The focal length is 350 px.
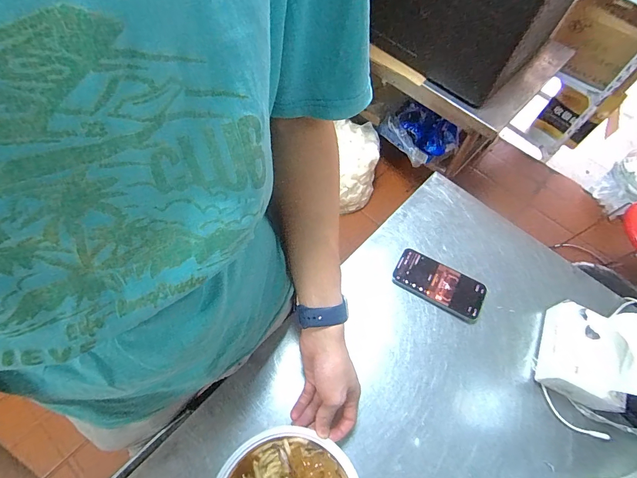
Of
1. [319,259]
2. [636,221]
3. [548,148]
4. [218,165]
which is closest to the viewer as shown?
[218,165]

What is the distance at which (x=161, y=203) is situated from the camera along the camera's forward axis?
20.5cm

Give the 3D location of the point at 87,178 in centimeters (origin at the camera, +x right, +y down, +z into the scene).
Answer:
(-11.4, -3.0, 17.3)

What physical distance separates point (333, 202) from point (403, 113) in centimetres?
127.4

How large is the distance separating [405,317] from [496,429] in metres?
0.188

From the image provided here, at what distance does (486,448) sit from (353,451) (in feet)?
0.588

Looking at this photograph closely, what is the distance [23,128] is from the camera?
14.4cm

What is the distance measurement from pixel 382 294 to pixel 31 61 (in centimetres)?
50.3

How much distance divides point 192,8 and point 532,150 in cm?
233.7

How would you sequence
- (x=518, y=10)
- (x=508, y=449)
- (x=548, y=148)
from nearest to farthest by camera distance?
(x=508, y=449) < (x=518, y=10) < (x=548, y=148)

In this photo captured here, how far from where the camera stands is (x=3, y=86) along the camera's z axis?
132mm

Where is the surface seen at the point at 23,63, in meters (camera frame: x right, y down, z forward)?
(-0.110, -0.065, 0.130)

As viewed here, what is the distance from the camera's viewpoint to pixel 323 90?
297 mm

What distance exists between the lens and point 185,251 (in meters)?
0.226

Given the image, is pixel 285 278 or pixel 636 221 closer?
pixel 285 278

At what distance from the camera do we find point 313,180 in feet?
1.185

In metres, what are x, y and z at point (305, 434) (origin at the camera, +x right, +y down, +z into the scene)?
(-0.015, 0.233, 0.416)

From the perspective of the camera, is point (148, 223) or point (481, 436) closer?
point (148, 223)

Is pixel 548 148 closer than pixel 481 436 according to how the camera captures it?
No

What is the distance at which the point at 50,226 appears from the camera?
0.173 metres

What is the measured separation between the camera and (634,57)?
1.465 metres

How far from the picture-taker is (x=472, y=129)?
1.210m

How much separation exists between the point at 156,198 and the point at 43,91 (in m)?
0.073
